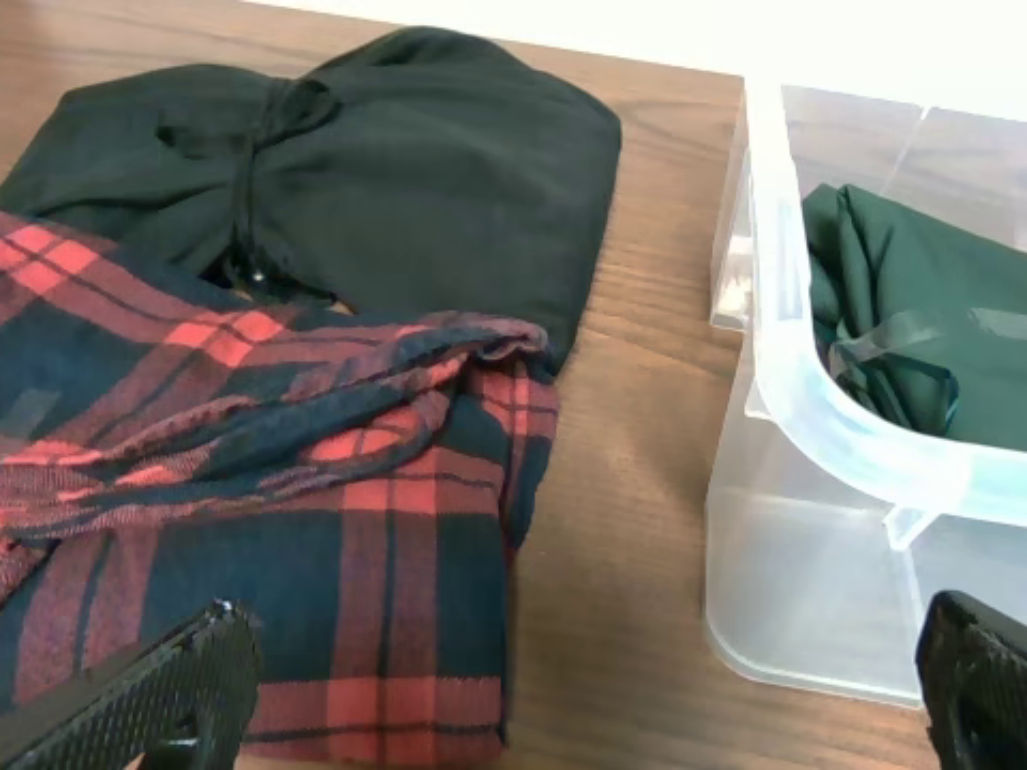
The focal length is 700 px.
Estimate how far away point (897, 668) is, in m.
0.204
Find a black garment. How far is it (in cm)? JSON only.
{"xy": [386, 182], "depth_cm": 31.7}
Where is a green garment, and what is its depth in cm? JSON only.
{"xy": [976, 353], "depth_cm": 25.1}
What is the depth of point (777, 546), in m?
0.176
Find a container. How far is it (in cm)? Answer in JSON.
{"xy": [837, 567], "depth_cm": 17.1}
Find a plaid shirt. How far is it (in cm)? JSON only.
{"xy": [167, 445], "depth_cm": 21.1}
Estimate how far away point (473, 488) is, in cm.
22.7
